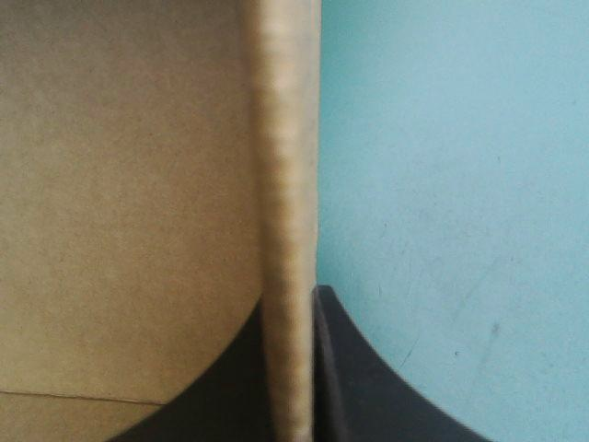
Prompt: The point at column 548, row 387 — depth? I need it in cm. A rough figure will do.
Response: That's 35 cm.

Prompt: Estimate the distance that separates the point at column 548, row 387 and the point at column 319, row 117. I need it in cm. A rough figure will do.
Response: I get 29 cm.

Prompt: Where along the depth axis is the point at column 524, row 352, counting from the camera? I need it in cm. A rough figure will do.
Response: Depth: 36 cm.

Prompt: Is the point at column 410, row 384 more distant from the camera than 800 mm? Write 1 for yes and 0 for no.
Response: 0

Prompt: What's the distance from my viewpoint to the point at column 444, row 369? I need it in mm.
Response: Approximately 366 mm.

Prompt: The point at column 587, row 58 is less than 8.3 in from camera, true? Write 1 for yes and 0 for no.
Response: 0

